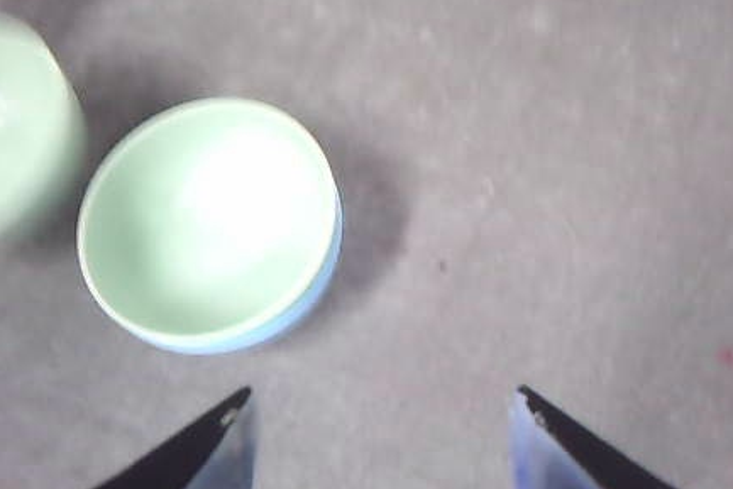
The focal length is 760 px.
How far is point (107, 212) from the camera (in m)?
0.41
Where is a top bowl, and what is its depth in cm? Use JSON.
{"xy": [209, 219], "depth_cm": 45.6}
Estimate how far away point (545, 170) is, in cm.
45.5
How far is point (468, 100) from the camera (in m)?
0.48
